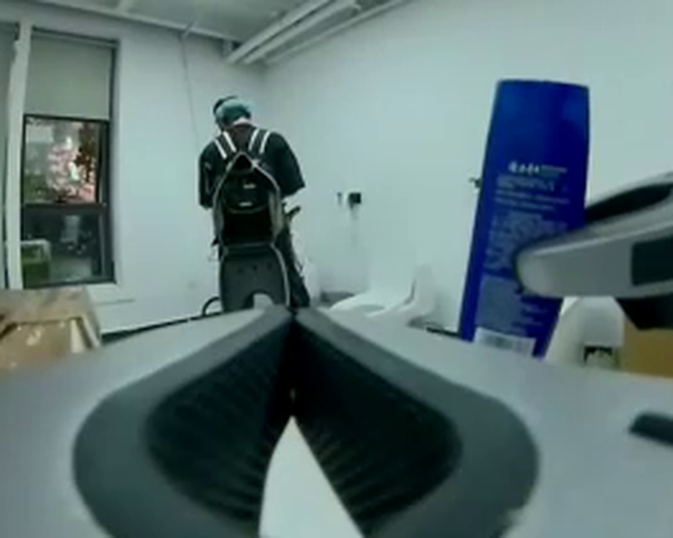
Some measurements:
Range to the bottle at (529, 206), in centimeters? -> 17.8 centimeters
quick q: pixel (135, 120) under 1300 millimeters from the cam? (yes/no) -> no
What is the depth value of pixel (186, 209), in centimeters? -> 318.0 centimeters
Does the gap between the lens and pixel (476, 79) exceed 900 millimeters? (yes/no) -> yes
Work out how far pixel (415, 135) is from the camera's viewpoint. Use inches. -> 101.0 inches
